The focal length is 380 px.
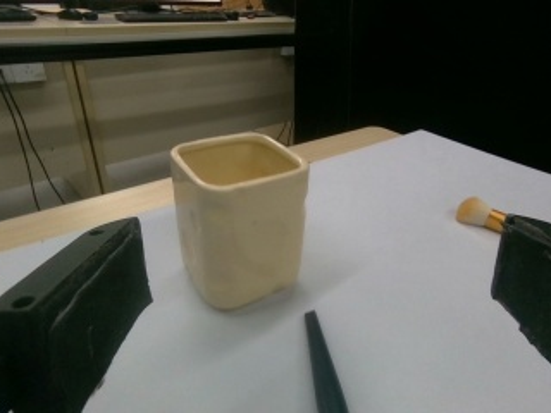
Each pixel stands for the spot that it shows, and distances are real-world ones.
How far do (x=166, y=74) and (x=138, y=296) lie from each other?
59.93 inches

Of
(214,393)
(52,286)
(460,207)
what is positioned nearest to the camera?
(52,286)

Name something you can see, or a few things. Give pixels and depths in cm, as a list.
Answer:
- dark handle (326,365): 23.2 cm
- cup (240,217): 23.8 cm

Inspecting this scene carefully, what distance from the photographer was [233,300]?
0.900 ft

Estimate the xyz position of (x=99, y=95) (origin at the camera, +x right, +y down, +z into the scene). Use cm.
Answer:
(-62.6, -39.5, 133.4)

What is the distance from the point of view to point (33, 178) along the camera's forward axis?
1294 mm

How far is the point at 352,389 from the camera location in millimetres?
232

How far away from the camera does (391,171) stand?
51.5 centimetres

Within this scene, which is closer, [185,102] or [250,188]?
[250,188]

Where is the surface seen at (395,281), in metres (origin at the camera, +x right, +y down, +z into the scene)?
(0.103, 0.065, 0.320)

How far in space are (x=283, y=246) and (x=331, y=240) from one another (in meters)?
0.108

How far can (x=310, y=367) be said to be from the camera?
24.5 cm

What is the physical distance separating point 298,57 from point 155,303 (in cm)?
122.8

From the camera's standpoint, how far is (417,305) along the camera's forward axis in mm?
297

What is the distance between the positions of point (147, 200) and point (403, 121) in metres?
1.106

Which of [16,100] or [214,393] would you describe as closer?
[214,393]

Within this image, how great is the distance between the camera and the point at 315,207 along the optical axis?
422 mm

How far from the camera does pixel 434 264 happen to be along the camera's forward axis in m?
0.343
